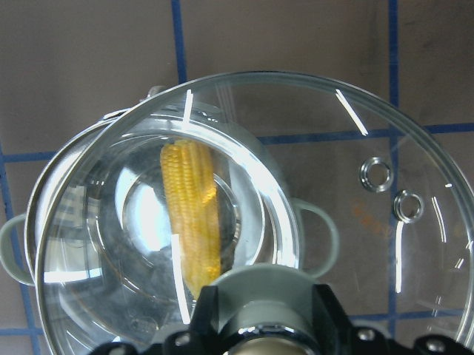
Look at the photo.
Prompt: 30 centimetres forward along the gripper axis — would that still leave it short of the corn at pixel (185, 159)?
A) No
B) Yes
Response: A) No

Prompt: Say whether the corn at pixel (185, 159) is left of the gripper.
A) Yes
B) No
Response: A) Yes

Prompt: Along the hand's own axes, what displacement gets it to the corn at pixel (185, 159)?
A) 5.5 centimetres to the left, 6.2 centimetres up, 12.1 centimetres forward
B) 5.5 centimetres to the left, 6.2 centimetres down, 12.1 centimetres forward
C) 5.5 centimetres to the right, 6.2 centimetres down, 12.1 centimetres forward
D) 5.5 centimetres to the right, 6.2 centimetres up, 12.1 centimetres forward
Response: A) 5.5 centimetres to the left, 6.2 centimetres up, 12.1 centimetres forward

